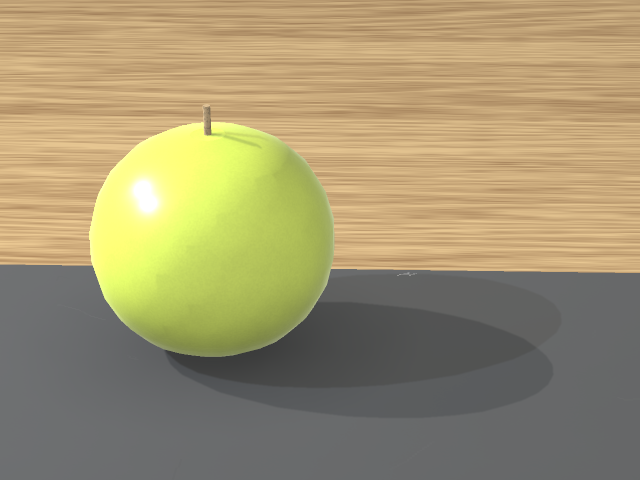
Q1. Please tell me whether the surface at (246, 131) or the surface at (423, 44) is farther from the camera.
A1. The surface at (423, 44).

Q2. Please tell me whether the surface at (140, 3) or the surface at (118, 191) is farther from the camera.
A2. The surface at (140, 3).

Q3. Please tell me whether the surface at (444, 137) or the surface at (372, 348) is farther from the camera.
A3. The surface at (444, 137).

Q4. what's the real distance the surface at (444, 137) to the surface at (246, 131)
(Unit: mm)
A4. 2407 millimeters.

